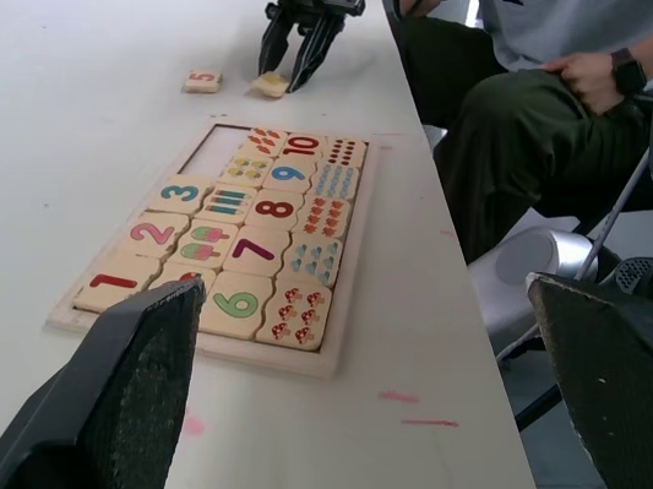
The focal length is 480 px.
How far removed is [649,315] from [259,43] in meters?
0.485

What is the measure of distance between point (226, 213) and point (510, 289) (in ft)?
0.966

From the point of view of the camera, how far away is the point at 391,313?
22.8 centimetres

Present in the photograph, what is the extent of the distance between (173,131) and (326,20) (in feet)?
0.560

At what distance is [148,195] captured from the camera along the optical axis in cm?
28.2

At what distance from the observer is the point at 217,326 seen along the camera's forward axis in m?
0.210

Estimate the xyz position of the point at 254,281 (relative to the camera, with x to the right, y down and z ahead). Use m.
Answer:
(-0.035, 0.018, 0.232)

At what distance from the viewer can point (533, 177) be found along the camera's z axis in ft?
2.296

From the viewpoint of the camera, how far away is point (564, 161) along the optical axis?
69.0 centimetres

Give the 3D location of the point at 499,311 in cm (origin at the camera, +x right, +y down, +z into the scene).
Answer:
(16.2, 6.3, 45.4)

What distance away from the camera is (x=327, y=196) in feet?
0.945

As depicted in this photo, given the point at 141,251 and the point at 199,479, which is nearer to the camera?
the point at 199,479

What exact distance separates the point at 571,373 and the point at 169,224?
8.64 inches

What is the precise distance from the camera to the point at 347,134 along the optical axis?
1.177 ft

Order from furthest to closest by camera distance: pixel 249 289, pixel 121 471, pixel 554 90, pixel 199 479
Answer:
pixel 554 90 > pixel 249 289 > pixel 199 479 > pixel 121 471

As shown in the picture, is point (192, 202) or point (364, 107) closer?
point (192, 202)

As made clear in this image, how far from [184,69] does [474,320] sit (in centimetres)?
34.3

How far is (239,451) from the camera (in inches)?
6.83

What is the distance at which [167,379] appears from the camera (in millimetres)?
80

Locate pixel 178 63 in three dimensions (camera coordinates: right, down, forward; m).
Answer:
(-0.137, -0.167, 0.443)

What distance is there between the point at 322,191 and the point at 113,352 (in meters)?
0.234

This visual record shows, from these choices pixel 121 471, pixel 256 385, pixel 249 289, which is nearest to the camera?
pixel 121 471

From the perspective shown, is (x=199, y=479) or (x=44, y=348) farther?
(x=44, y=348)
